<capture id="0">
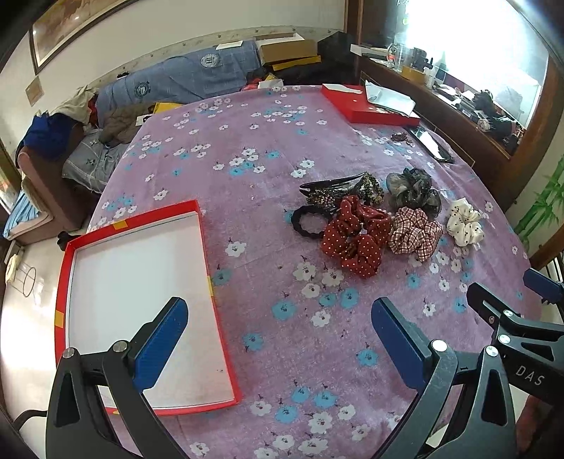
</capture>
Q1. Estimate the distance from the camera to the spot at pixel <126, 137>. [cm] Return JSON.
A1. {"answer_cm": 115.7}

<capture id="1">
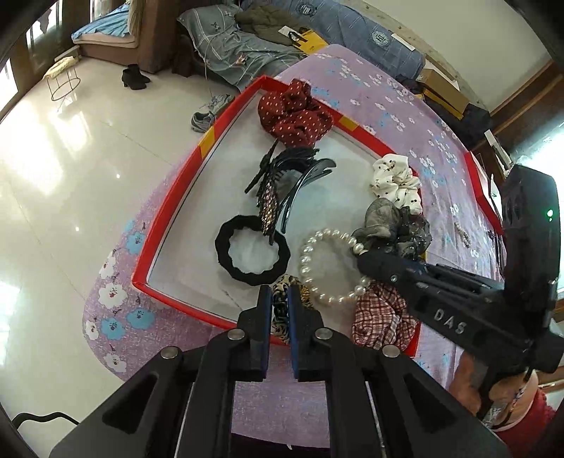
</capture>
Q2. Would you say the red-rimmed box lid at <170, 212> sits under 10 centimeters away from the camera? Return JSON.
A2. {"answer": false}

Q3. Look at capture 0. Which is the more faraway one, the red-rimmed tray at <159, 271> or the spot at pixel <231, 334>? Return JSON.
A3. {"answer": "red-rimmed tray at <159, 271>"}

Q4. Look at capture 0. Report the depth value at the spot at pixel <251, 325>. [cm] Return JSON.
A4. {"answer_cm": 22.1}

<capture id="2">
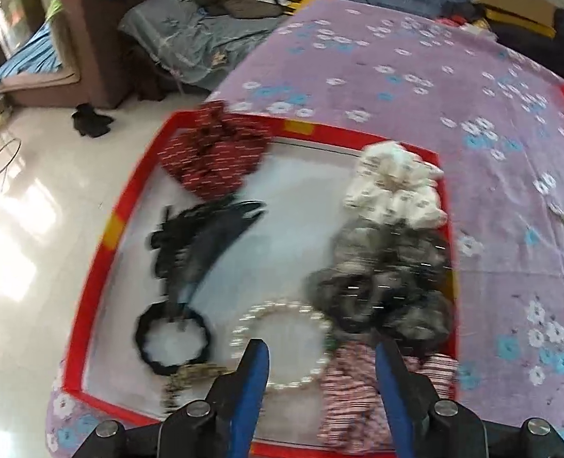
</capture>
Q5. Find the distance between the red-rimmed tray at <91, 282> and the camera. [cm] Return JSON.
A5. {"answer_cm": 20.3}

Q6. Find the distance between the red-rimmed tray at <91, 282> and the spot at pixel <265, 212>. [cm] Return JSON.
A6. {"answer_cm": 14.9}

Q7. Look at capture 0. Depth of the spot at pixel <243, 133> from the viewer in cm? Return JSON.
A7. {"answer_cm": 44.1}

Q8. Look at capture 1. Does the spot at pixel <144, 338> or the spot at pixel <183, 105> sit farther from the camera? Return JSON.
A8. {"answer": "spot at pixel <183, 105>"}

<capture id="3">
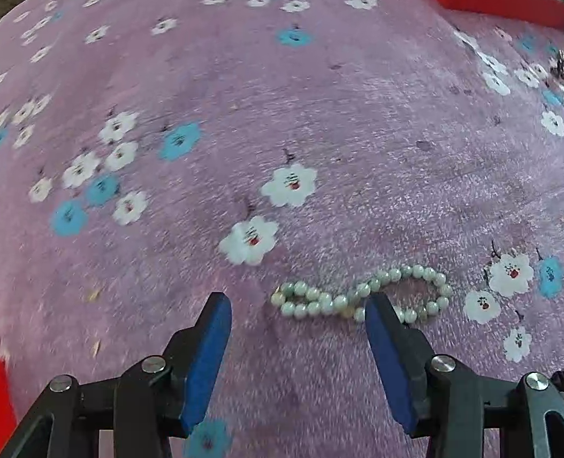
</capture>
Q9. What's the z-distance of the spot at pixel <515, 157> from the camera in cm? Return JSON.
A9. {"answer_cm": 15.6}

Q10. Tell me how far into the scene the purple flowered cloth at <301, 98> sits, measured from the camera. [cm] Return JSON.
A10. {"answer_cm": 17.8}

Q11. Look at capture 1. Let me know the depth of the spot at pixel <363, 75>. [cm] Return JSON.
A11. {"answer_cm": 42.0}

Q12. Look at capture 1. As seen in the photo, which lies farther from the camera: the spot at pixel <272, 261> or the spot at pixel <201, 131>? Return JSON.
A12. {"answer": "spot at pixel <201, 131>"}

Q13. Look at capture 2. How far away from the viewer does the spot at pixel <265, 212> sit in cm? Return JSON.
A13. {"answer_cm": 25.8}

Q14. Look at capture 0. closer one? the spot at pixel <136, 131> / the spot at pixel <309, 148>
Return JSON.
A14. {"answer": "spot at pixel <309, 148>"}

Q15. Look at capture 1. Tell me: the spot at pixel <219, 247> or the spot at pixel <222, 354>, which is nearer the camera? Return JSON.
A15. {"answer": "spot at pixel <222, 354>"}

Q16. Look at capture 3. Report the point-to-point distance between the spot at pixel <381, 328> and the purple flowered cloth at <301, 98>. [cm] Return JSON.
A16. {"answer_cm": 13.5}

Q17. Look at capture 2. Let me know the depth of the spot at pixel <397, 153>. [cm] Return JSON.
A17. {"answer_cm": 24.6}

